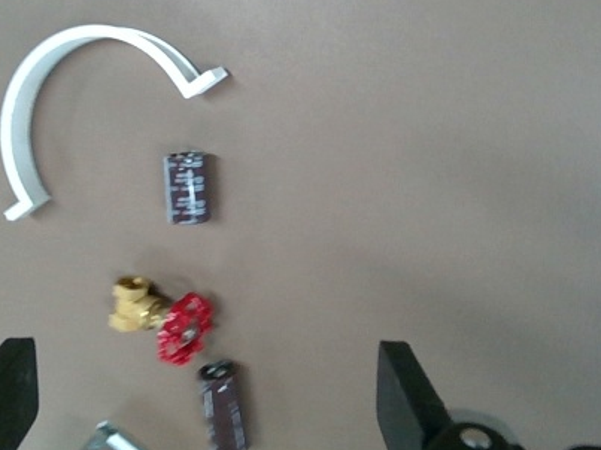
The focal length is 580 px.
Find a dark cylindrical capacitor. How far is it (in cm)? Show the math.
Position in the image: (224, 409)
Endpoints: (205, 412), (242, 407)
Span in the image = sqrt((242 - 205)^2 + (412 - 407)^2) = 37 px
True span ≈ 2.6 cm
Depth = focal length * true span / span in the image = 580 * 2.6 / 37 = 40.8 cm
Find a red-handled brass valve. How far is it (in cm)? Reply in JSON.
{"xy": [167, 322], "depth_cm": 38.7}
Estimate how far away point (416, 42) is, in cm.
36.0
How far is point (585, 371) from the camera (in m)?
0.362
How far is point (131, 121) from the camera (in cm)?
42.0
